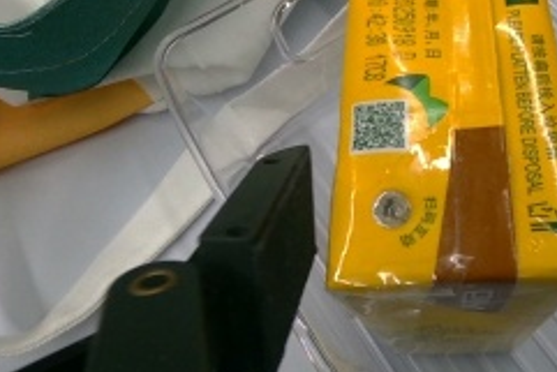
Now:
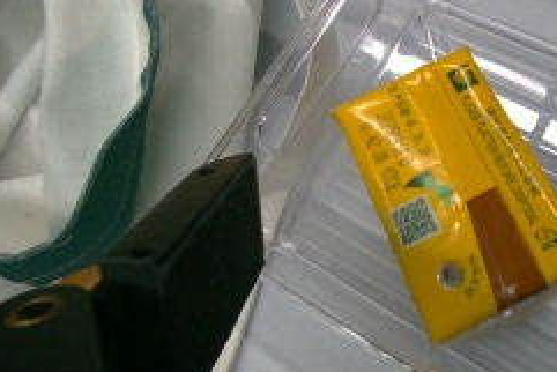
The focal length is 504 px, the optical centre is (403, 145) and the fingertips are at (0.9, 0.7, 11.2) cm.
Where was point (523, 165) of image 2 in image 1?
[552, 116]
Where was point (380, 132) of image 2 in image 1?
[389, 13]
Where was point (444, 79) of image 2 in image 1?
out of view
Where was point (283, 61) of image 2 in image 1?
out of view
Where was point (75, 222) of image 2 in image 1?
[39, 19]
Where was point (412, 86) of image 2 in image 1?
out of view
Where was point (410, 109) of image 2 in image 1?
[439, 2]
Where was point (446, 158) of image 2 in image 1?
[456, 71]
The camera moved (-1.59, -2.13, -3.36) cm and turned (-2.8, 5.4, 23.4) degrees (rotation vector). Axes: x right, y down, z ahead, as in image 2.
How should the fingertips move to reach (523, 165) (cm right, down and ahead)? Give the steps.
Match in image 1: (552, 116)
Lens distortion: small
Without the rotation = (552, 116) rotated by (2.8, -5.4, -23.4) degrees = (476, 46)
Shift in y = 46 - 165 = -119 px
Pixels from centre = 46 - 145 = -99 px
Depth = (focal length · move down - pixels from centre · move ahead) / shift = (504 · (-2.13) - (-99) · (-3.36)) / (-119) = (-1073.52 - 332.64) / (-119) = -1406.16 / (-119) = 11.8 cm
Right of the camera = (x - centre x) · depth / focal length = (523 - 403) · 11.8 / 504 = 2.8 cm
Down from the camera = (y - centre y) · depth / focal length = (165 - 145) · 11.8 / 504 = 0.5 cm
Offset = (right, down, depth) - fingertips = (2.8, 0.5, 11.8) - (0.9, 0.7, 11.2) = (1.9, -0.2, 0.6) cm
Between the fingers? maybe
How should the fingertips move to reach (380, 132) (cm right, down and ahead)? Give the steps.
Match in image 1: (389, 13)
Lens distortion: small
Without the rotation = (389, 13) rotated by (2.8, -5.4, -23.4) degrees = (284, 12)
Shift in y = 12 - 132 = -120 px
Pixels from centre = 12 - 145 = -133 px
Depth = (focal length · move down - pixels from centre · move ahead) / shift = (504 · (-2.13) - (-133) · (-3.36)) / (-120) = (-1073.52 - 446.88) / (-120) = -1520.4 / (-120) = 12.7 cm
Right of the camera = (x - centre x) · depth / focal length = (380 - 403) · 12.7 / 504 = -0.6 cm
Down from the camera = (y - centre y) · depth / focal length = (132 - 145) · 12.7 / 504 = -0.3 cm
Offset = (right, down, depth) - fingertips = (-0.6, -0.3, 12.7) - (0.9, 0.7, 11.2) = (-1.5, -1.0, 1.5) cm
Between the fingers? no
